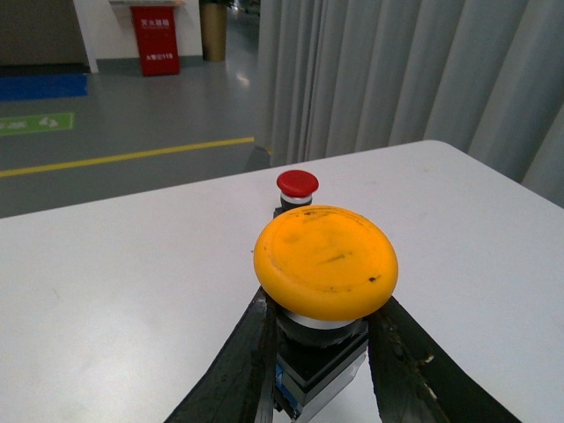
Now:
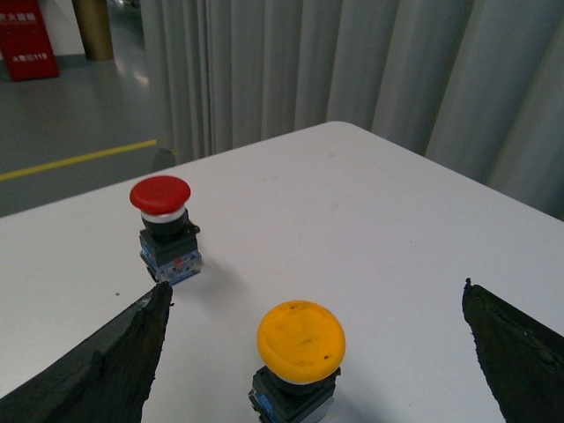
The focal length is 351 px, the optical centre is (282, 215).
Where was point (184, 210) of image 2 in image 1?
[311, 197]
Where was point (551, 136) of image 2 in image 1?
out of view
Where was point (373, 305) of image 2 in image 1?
[448, 296]
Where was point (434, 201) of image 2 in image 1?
[520, 224]
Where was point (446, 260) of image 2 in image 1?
[522, 275]
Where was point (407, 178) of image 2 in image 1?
[496, 200]
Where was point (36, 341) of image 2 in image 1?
[199, 271]
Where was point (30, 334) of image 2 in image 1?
[195, 266]
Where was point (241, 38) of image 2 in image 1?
[350, 53]
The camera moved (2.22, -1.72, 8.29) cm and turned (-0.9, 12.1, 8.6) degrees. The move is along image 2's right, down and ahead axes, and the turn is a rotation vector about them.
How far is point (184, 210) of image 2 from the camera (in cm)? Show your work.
Match in image 1: (311, 197)
Lens distortion: small
With the camera's turn undone = (311, 197) rotated by (0.9, -12.1, -8.6) degrees = (233, 193)
Shift in x = 233 − 184 = 49 px
Pixels from centre = 233 − 282 = -49 px
Depth = (focal length × move right − pixels from centre × move ahead) / shift = (351 × 2.22 − (-49) × 8.29) / 49 = (779.22 − (-406.21)) / 49 = 1185.43 / 49 = 24.2 cm
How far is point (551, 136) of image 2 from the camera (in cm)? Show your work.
Match in image 1: out of view, so can't triangulate
Estimated depth ≈ 53.6 cm
